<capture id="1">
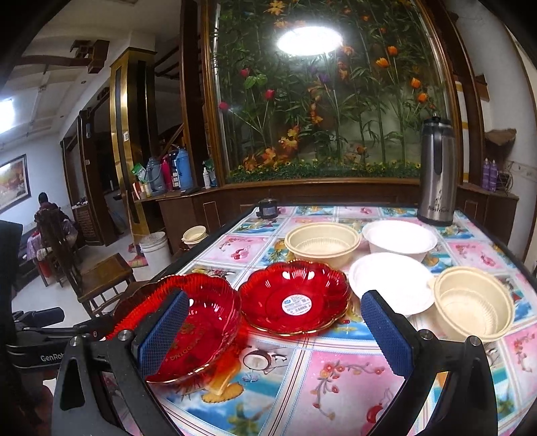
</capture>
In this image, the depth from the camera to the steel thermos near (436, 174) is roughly 404mm.
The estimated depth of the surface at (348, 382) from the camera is 159mm.
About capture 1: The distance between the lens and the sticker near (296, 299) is 297mm.
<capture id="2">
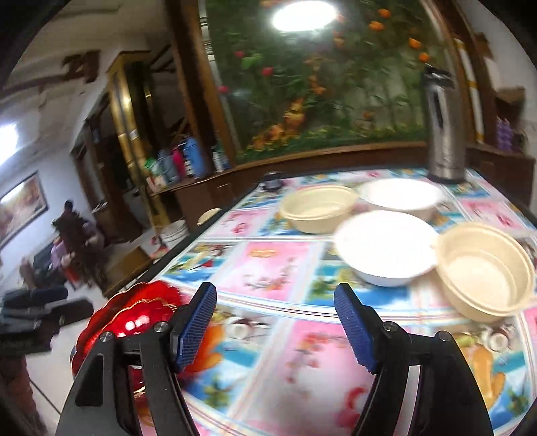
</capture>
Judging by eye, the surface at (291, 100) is 1176mm from the camera.
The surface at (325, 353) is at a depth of 162mm.
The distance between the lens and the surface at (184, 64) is 1203mm.
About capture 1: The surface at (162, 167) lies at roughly 1683mm from the camera.
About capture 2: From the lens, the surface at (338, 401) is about 116mm away.
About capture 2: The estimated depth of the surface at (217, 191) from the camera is 1558mm.
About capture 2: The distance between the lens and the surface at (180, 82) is 1259mm.
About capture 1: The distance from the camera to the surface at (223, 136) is 1447mm.
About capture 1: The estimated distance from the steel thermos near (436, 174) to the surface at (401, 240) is 237mm.
